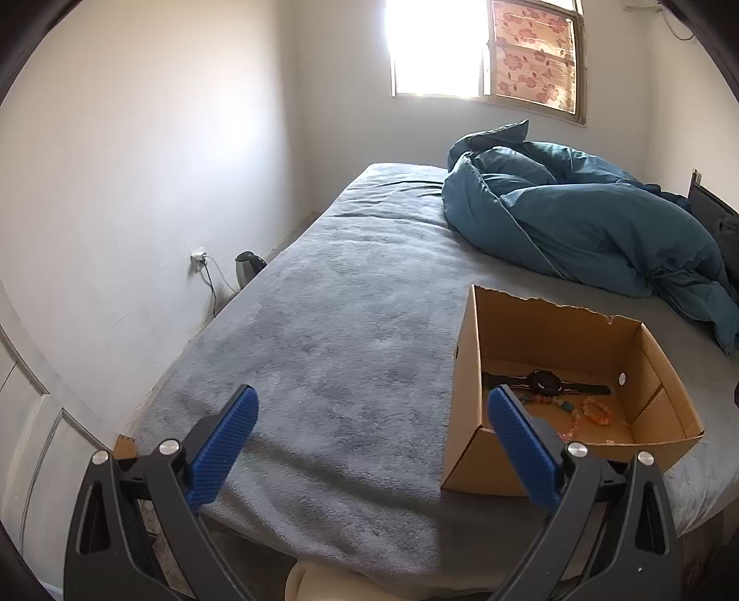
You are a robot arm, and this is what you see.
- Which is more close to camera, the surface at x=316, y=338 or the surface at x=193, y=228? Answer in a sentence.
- The surface at x=316, y=338 sits closer.
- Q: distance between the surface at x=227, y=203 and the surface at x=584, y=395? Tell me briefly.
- approx 160.3 cm
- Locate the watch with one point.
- x=547, y=382
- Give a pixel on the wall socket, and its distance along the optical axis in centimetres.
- x=199, y=254, 113.4 cm
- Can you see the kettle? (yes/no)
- Yes.
